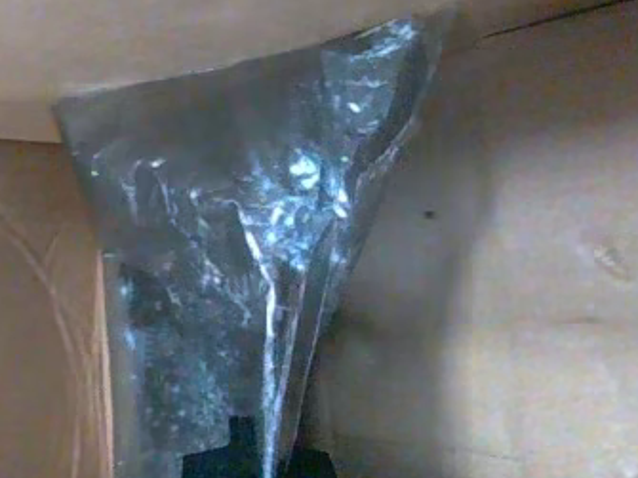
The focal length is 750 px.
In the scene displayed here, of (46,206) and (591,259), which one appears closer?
(591,259)

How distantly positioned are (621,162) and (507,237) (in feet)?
0.12

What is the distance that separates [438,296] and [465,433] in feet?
0.13

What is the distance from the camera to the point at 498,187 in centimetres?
21.3

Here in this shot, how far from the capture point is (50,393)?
29.9 cm

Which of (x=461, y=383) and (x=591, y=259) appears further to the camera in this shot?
(x=461, y=383)

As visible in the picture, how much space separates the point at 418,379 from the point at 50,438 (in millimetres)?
157

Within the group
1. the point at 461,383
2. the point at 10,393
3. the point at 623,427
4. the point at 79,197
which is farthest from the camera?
the point at 79,197

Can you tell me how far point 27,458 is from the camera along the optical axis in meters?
0.29

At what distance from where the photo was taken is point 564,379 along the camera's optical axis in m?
0.20

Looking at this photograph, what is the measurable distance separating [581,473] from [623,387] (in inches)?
0.99

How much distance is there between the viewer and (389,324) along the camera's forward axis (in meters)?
0.24

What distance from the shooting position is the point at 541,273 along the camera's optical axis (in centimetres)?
20.6

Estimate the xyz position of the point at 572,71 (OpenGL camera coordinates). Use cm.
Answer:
(6.5, 4.4, -19.9)

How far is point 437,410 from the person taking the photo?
22.7cm

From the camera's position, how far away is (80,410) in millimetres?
311

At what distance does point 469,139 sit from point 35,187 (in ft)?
0.58

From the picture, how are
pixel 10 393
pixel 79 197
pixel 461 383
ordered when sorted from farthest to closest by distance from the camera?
1. pixel 79 197
2. pixel 10 393
3. pixel 461 383

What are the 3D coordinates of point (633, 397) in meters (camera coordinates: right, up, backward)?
(0.075, -0.037, -0.194)

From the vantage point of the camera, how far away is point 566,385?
20.4cm

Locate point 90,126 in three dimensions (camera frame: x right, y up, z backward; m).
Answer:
(-0.074, 0.036, -0.235)

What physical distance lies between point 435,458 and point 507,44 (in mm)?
119

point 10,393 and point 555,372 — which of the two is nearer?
point 555,372
